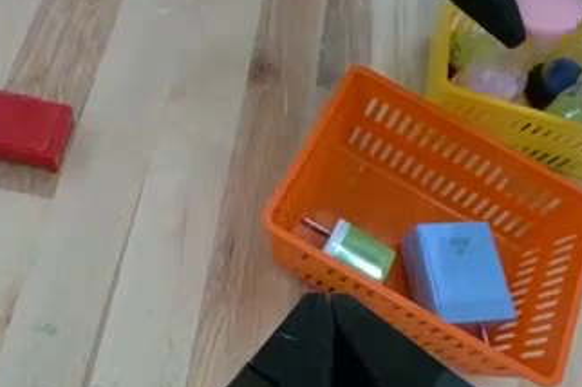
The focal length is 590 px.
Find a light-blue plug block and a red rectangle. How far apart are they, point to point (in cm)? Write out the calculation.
Light-blue plug block: pixel (459, 290), depth ~ 30.0 cm
Red rectangle: pixel (6, 125), depth ~ 30.4 cm
Gap across the image ~ 24.9 cm
Depth gap = 30.4 - 30.0 = 0.4 cm
Total distance = sqrt(gap across the image**2 + depth gap**2) = sqrt(24.9**2 + 0.4**2) = 24.9 cm
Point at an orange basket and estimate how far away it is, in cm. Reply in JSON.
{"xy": [394, 169], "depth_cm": 35.2}
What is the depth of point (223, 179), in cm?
33.5
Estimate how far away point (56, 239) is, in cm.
30.1
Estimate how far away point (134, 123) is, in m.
0.339
